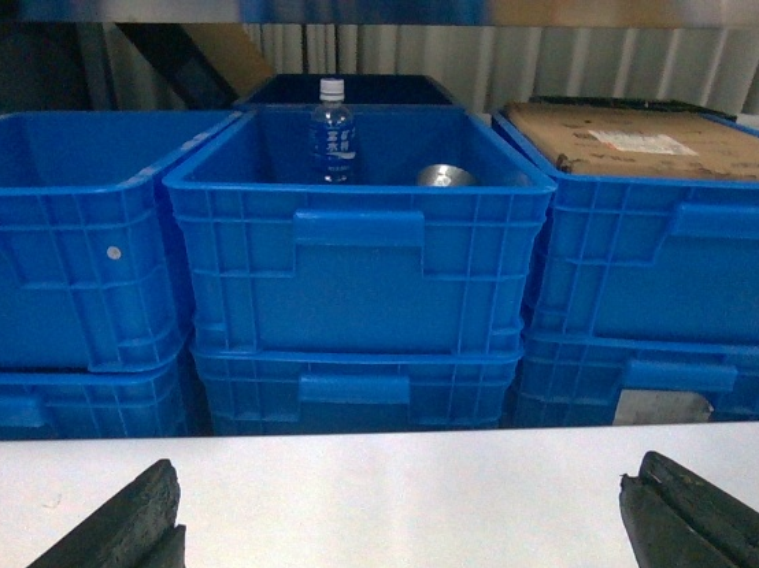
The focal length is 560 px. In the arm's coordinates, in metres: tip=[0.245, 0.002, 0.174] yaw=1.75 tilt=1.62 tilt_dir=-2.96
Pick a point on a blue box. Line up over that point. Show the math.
Blue box: pixel (380, 266)
Going straight down, the gripper lands: below the picture
Offset right in the picture ~ 0.009 m
Offset up in the picture ~ 0.366 m
Picture right, in the arm's axes = (cos(yaw), sin(yaw)) = (cos(1.75), sin(1.75)) = (-0.178, 0.984)
Picture up, in the arm's axes = (-sin(yaw), cos(yaw)) = (-0.984, -0.178)
Move = offset right * picture right + offset up * picture up = 0.009 * (-0.178, 0.984) + 0.366 * (-0.984, -0.178) = (-0.362, -0.056) m
New position = tip + move = (0.245, 0.002) + (-0.362, -0.056) = (-0.117, -0.054) m
Length of the move = sqrt((-0.362)**2 + (-0.056)**2) = 0.366 m
Already lined up (within 0.02 m)? 0.366 >= 0.02, so no
